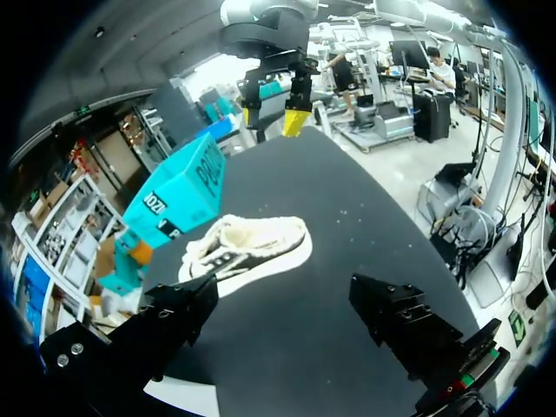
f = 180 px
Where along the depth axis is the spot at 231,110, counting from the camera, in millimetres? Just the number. 1712
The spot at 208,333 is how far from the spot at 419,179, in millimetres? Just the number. 1644
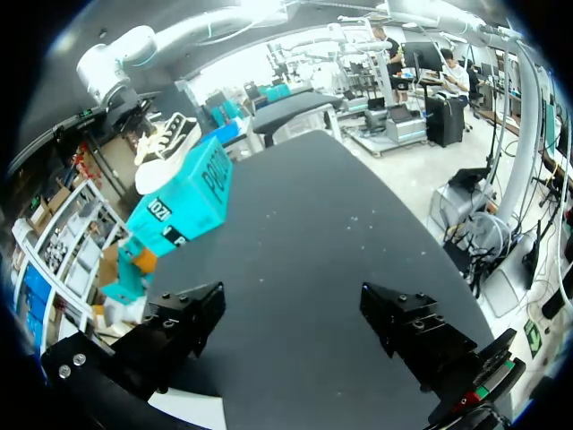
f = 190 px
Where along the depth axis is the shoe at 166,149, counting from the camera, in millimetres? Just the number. 304
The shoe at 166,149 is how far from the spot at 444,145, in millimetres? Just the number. 2281
